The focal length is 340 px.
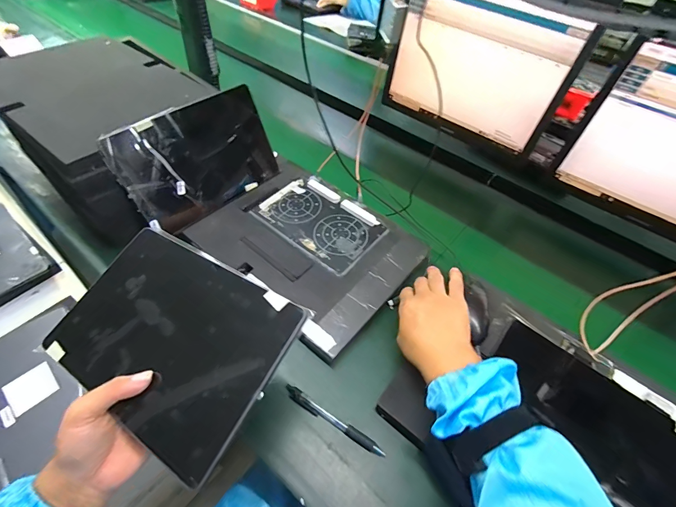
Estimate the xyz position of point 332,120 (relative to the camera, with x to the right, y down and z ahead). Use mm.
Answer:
(-19, -479, 1218)

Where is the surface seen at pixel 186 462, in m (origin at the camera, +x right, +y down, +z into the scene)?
(-0.122, 0.168, 0.275)

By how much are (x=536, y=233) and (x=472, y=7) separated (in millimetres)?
470

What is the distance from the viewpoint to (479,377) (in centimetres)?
33.0

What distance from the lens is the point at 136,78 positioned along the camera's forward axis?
0.628m

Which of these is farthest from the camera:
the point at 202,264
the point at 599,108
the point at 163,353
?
the point at 599,108

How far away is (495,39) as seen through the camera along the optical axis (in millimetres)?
624

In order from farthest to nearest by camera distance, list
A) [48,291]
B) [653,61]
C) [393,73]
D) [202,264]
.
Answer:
[393,73] > [48,291] > [653,61] > [202,264]

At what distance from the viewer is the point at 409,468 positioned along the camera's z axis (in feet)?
1.319

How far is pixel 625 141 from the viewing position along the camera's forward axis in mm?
589

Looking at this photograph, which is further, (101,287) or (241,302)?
(101,287)

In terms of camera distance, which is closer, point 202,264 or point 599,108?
point 202,264

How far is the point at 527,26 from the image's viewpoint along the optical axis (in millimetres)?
586

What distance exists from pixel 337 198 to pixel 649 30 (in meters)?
0.438

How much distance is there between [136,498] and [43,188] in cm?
60.0

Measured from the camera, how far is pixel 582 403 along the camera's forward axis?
1.961ft

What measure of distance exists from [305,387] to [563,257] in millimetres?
587

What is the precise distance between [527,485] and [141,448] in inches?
13.53

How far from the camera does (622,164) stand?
24.10 inches

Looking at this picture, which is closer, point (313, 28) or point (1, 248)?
point (1, 248)

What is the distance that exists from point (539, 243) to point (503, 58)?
0.384 metres

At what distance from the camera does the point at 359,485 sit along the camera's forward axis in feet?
1.272

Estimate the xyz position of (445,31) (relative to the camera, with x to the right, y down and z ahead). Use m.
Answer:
(0.207, -0.429, 0.653)
